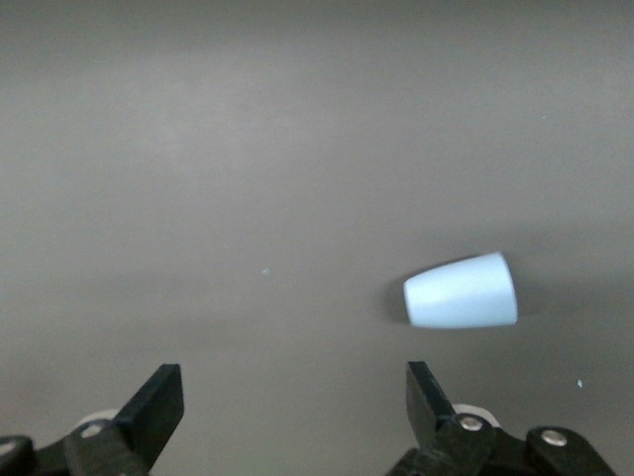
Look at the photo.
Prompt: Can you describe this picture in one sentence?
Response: A pale blue, tapered object like a cup lies on its side on a plain grey surface, with two black gripper fingers reaching in from the bottom edge.

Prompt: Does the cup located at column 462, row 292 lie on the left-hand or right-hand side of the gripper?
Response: right

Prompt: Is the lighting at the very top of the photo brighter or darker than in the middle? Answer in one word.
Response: Darker

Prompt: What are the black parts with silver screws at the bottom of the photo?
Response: They are the fingers of a gripper.

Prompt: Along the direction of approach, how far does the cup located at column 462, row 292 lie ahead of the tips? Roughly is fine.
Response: 0.24 meters

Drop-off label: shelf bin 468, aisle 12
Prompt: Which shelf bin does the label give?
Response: Shelf bin 468

